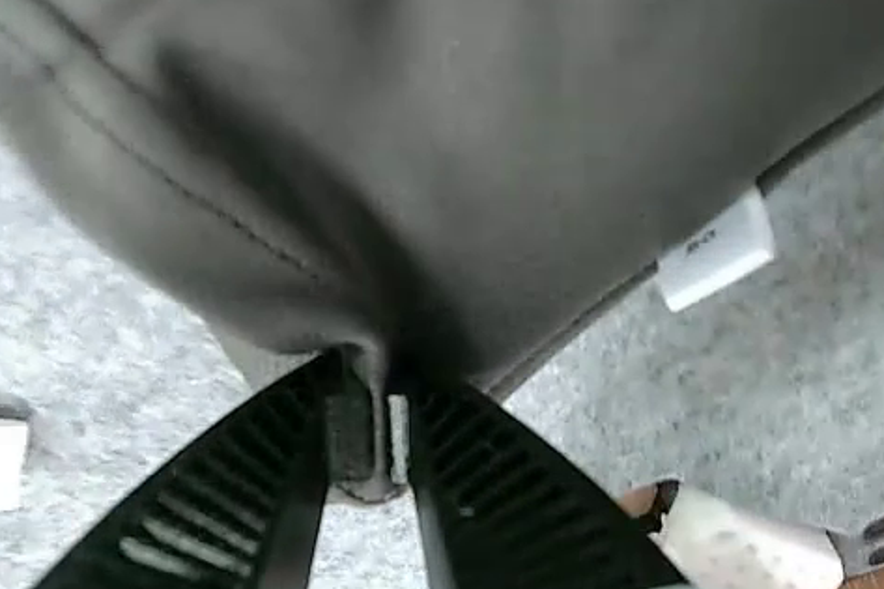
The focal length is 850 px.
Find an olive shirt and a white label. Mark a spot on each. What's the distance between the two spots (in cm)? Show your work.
Olive shirt: pixel (430, 38), depth ≈ 15.1 cm
White label: pixel (714, 249), depth ≈ 17.8 cm
Gap across the image ≈ 7.1 cm
Depth gap = 17.8 - 15.1 = 2.7 cm
Straight-line distance = sqrt(gap across the image^2 + depth gap^2) = sqrt(7.1^2 + 2.7^2) = 7.6 cm
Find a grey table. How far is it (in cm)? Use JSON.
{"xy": [0, 300], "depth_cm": 17.2}
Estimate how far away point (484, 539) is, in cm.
8.9
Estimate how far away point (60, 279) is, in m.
0.17
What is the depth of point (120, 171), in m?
0.15
